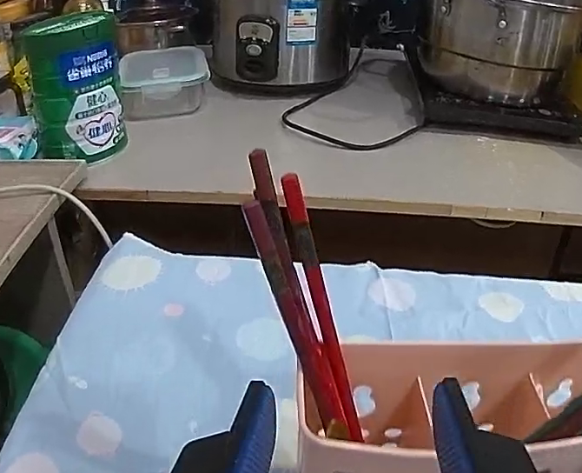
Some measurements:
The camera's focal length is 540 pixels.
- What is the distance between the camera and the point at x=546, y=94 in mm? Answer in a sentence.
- In camera coordinates, the point at x=546, y=94 has a depth of 755 mm.
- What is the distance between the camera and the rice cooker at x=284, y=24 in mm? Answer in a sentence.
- In camera coordinates, the rice cooker at x=284, y=24 has a depth of 787 mm.
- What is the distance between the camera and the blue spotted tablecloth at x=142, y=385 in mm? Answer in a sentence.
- In camera coordinates, the blue spotted tablecloth at x=142, y=385 has a depth of 393 mm.
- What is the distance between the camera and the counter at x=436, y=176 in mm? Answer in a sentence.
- In camera coordinates, the counter at x=436, y=176 has a depth of 650 mm.
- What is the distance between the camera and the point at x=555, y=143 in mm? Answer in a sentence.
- In camera coordinates, the point at x=555, y=143 has a depth of 764 mm.
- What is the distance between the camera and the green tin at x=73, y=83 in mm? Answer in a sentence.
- In camera coordinates, the green tin at x=73, y=83 has a depth of 608 mm.
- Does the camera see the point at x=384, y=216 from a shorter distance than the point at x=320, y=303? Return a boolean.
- False
